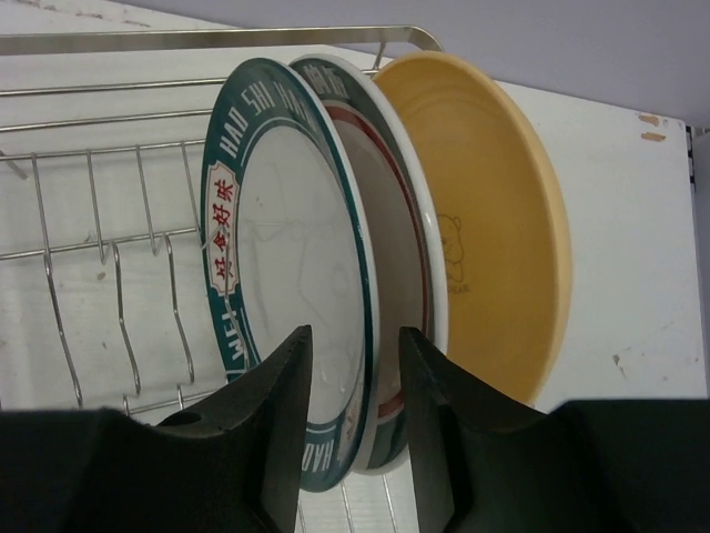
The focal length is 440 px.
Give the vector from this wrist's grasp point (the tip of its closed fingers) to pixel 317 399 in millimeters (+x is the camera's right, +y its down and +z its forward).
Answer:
(-17, 36, 50)

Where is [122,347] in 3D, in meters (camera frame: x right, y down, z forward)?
(-0.159, 0.052, 0.289)

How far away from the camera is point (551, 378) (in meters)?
0.370

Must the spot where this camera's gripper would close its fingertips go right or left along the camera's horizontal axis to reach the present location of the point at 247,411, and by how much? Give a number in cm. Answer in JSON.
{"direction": "left", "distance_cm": 1.8}

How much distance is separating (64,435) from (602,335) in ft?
1.424

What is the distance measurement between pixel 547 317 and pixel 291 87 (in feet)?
0.426

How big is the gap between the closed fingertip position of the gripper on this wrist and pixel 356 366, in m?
0.022

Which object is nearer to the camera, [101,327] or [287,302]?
[287,302]

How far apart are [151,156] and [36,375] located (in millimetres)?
163

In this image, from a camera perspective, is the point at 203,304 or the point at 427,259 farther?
the point at 203,304

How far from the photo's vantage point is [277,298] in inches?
9.32

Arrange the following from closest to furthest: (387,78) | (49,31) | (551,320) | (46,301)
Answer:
(551,320)
(387,78)
(46,301)
(49,31)

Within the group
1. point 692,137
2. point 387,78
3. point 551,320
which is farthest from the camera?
point 692,137

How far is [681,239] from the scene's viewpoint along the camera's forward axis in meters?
0.433

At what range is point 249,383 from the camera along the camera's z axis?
0.094 meters

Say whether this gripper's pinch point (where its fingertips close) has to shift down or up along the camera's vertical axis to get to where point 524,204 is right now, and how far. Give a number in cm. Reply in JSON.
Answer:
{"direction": "up", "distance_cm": 4.9}

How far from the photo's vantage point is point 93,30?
1.029ft

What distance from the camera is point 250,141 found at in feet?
0.749

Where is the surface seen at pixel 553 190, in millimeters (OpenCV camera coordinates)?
(69, -28, 155)

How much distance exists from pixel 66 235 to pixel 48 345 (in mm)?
73

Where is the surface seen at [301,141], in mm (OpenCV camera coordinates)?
(-25, -54, 186)

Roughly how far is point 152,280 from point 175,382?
7.2 centimetres

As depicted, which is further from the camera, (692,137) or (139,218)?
(692,137)

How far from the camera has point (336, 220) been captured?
0.172m

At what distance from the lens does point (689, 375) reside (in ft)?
1.350

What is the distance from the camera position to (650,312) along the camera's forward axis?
0.409 metres

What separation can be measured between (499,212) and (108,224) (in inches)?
10.15
